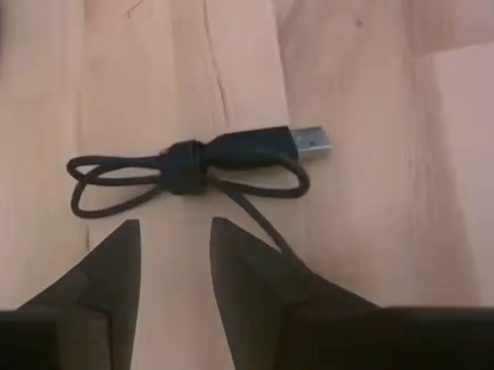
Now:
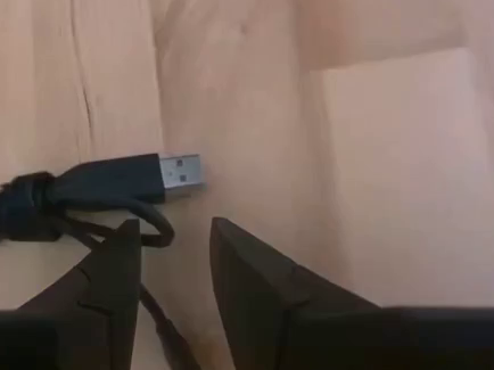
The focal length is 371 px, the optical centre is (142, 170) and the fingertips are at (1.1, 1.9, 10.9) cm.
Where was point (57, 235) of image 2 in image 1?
[205, 191]
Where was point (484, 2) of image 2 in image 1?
out of view
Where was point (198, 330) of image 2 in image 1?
[326, 270]
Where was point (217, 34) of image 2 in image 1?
[334, 28]
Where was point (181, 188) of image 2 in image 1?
[310, 152]
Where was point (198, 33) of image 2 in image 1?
[317, 29]
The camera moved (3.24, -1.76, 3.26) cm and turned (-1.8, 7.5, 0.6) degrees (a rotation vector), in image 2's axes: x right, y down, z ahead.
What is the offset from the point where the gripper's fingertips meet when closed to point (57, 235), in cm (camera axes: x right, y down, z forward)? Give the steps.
In image 1: (205, 191)
Lens distortion: small
Without the rotation = (205, 191) rotated by (1.8, -7.5, -0.6) degrees = (156, 179)
Disparity in x = 156 - 57 = 99 px
Pixels from centre = 156 - 142 = 14 px
Depth = (focal length * move right - pixels from centre * move ahead) / disparity = (371 * 3.24 - 14 * 3.26) / 99 = (1202.04 - 45.64) / 99 = 1156.4 / 99 = 11.7 cm
Right of the camera = (x - centre x) * depth / focal length = (57 - 142) * 11.7 / 371 = -2.7 cm
Down from the camera = (y - centre y) * depth / focal length = (235 - 170) * 11.7 / 371 = 2.0 cm
From the fingertips = (right, down, depth) - fingertips = (-2.7, 2.0, 11.7) - (1.1, 1.9, 10.9) = (-3.8, 0.1, 0.8) cm
Between the fingers? maybe
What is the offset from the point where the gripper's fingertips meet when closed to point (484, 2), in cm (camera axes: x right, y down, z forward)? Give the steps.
In image 1: out of view, so can't triangulate
Depth by eye ≈ 10.9 cm
Right of the camera = (x - centre x) * depth / focal length = (484 - 142) * 10.9 / 371 = 10.0 cm
Down from the camera = (y - centre y) * depth / focal length = (2 - 170) * 10.9 / 371 = -4.9 cm
From the fingertips = (right, down, depth) - fingertips = (10.0, -4.9, 10.9) - (1.1, 1.9, 10.9) = (8.9, -6.8, 0.0) cm
Between the fingers? no
